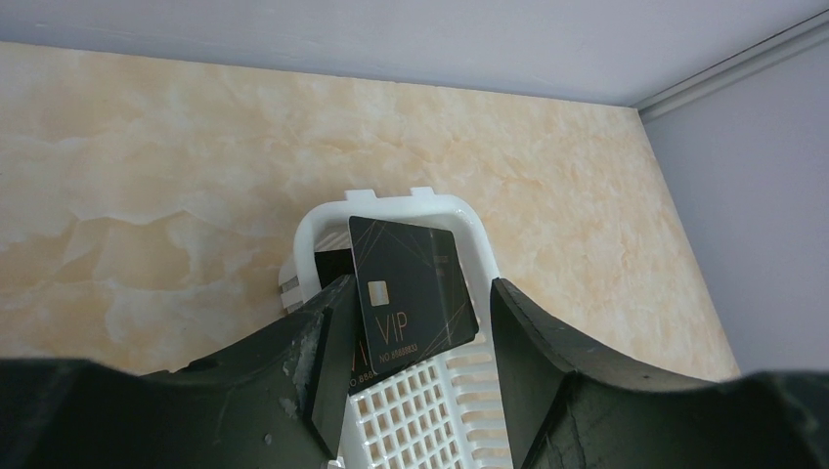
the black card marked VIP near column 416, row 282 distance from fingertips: 3.2 centimeters
